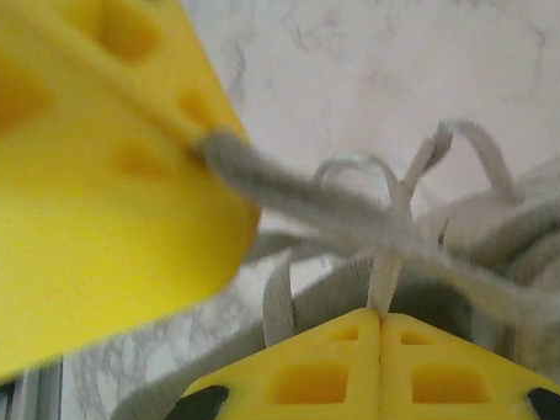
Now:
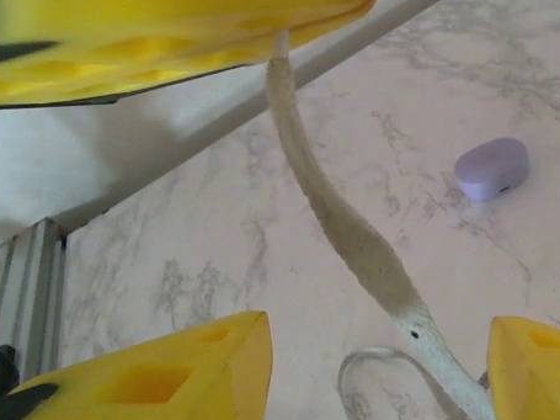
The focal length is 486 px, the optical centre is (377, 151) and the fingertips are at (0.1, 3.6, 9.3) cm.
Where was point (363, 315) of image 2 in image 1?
[343, 117]
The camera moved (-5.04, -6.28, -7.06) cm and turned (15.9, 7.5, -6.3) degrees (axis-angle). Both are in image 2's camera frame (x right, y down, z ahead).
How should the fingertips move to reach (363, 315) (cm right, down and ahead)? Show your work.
Same point in image 1: (343, 117)
Lens distortion: small
Corrected for the turn = (343, 117) rotated by (-15.9, -7.5, 6.3) degrees = (273, 247)
Shift in x = 273 − 363 = -90 px
Pixels from centre = 273 − 377 = -104 px
Depth = (focal length × move right − pixels from centre × move ahead) ÷ shift = (486 × (-5.04) − (-104) × (-7.06)) ÷ (-90) = (-2449.44 − 734.24) ÷ (-90) = -3183.68 ÷ (-90) = 35.4 cm
Right of the camera = (x − centre x) × depth ÷ focal length = (363 − 377) × 35.4 ÷ 486 = -1.0 cm
Down from the camera = (y − centre y) × depth ÷ focal length = (315 − 151) × 35.4 ÷ 486 = 11.9 cm
Offset = (right, down, depth) − fingertips = (-1.0, 11.9, 35.4) − (0.1, 3.6, 9.3) = (-1.1, 8.3, 26.1) cm
Between the fingers? no
